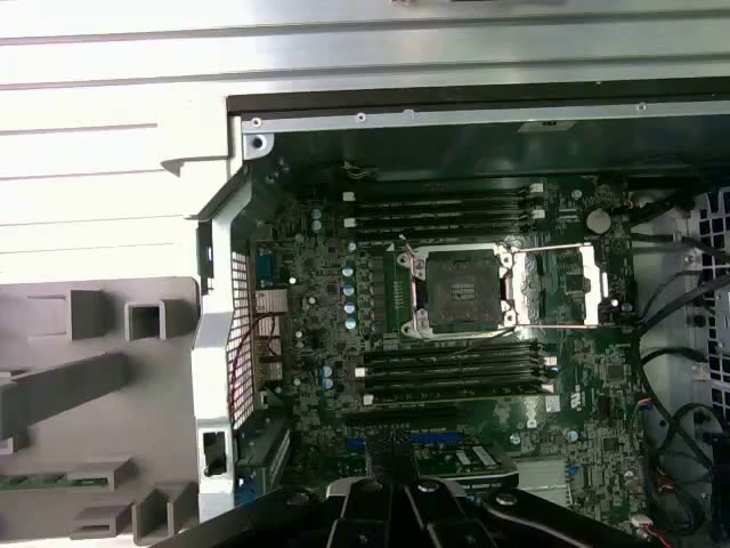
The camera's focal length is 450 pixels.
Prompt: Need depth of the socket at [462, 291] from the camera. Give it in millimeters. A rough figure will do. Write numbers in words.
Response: three hundred sixty-two millimetres

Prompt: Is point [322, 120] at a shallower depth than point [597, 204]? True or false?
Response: true

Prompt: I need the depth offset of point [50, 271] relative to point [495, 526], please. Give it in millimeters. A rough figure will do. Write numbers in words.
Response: two hundred seventy-nine millimetres

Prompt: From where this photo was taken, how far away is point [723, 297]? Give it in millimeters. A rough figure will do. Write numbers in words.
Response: three hundred forty-six millimetres

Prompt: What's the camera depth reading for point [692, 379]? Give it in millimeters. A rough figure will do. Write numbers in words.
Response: three hundred eighty-one millimetres

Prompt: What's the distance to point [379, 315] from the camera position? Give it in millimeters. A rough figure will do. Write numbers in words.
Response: three hundred fifty-seven millimetres

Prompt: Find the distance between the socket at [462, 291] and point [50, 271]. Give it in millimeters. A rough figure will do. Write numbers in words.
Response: three hundred forty-three millimetres

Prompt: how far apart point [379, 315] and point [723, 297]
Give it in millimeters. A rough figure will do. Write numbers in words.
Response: two hundred sixty-seven millimetres

